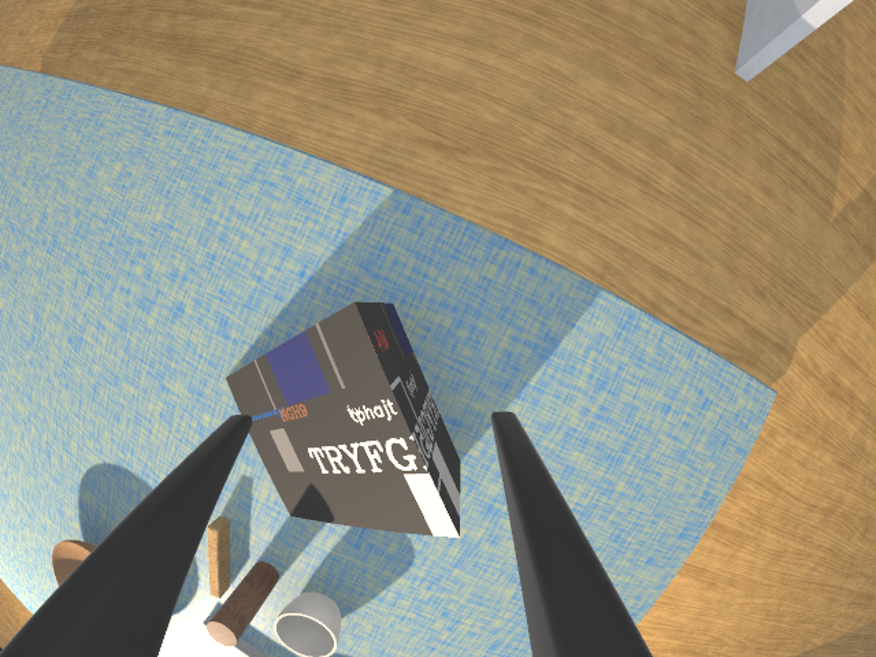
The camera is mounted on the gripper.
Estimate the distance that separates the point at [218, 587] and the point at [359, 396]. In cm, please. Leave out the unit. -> 22.1
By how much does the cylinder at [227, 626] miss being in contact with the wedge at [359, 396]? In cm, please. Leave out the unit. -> 5.0
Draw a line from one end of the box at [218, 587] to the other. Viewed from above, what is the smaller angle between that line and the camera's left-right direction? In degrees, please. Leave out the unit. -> 78
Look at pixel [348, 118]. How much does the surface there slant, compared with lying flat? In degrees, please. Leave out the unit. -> 0
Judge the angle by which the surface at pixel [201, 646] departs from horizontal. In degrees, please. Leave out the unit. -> 0
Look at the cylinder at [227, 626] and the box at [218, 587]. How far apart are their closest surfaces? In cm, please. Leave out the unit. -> 2.0
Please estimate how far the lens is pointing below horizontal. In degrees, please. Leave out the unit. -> 86
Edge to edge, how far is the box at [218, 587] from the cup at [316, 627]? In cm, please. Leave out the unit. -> 5.1
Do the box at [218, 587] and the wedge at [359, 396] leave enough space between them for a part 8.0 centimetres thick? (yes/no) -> no
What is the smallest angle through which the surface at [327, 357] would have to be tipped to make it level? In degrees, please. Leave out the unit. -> 36
